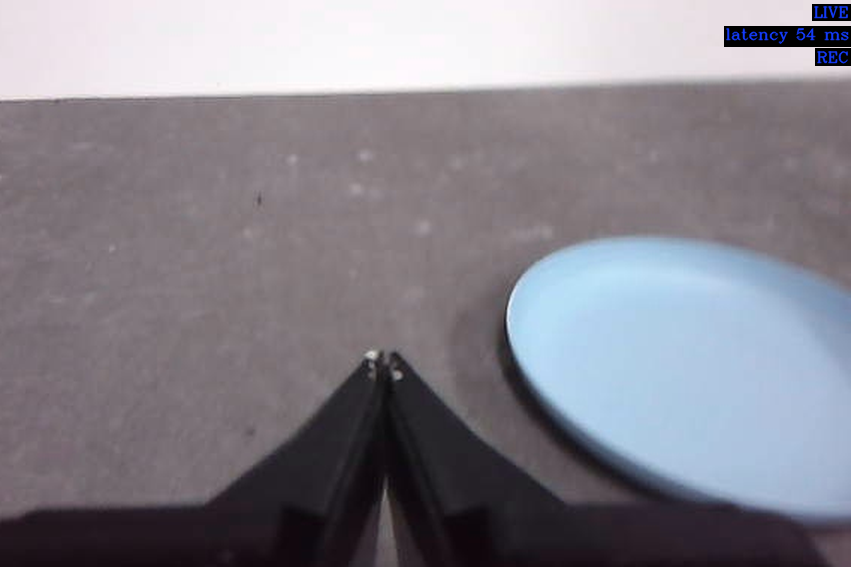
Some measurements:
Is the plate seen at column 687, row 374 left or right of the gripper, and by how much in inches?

right by 6.0 in

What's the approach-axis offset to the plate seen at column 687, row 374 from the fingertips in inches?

7.1 in

